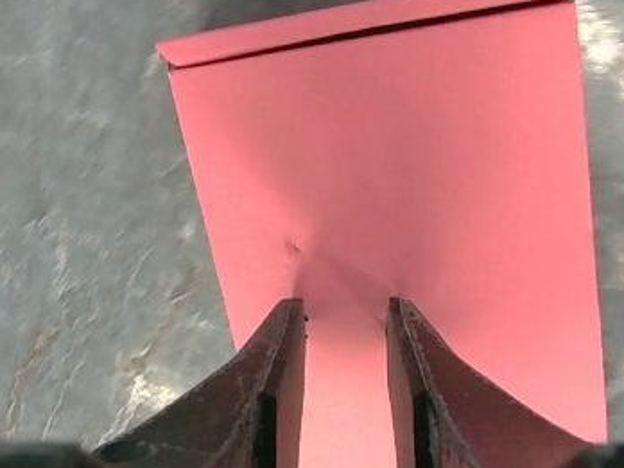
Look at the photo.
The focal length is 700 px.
### Give me the range from the camera to the point at (617,402).
0.174 m

### What's the depth to the point at (173,379)?
0.200 m

### What's the camera's distance to the point at (262,246)?
0.152 m

### Can you estimate how far the point at (312,320) is from the point at (262,246)?
0.020 m

### What depth does the camera see the point at (501,286) at?
0.146 m

### Compared with the point at (312,320), is the point at (321,26) closer to the camera?
yep

### Looking at this photo, what's the depth of the point at (379,178)?
0.142 m

